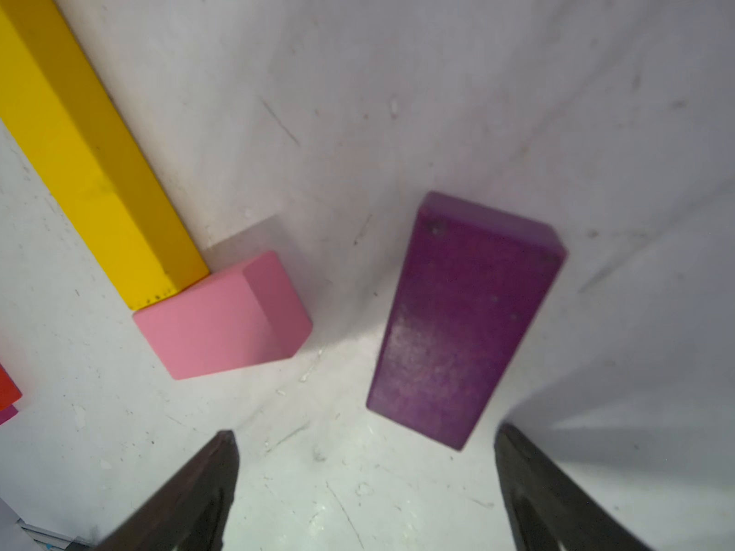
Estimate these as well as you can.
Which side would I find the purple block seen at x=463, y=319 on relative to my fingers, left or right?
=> right
